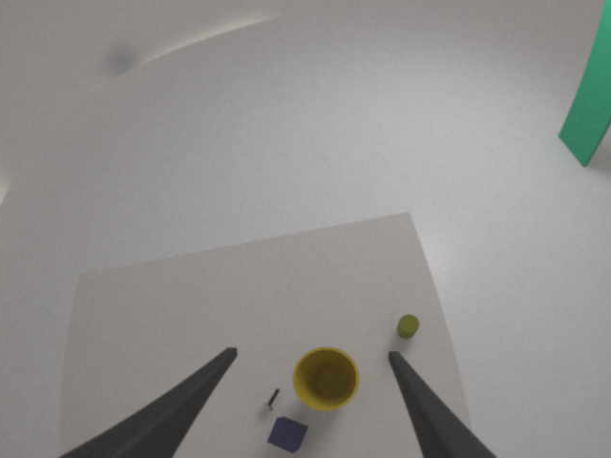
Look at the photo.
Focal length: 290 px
Q: The cup at (326, 379) is how far from the cube at (287, 434)? Reply in plain English.
A: roughly 8.6 cm
Q: The bolt at (271, 400) is how far from the cylinder at (408, 326)? Reply in plain English.
A: roughly 19.2 cm
Q: The point at (137, 370) is how far from the point at (272, 119)? Reply in plain English.
A: roughly 165.7 cm
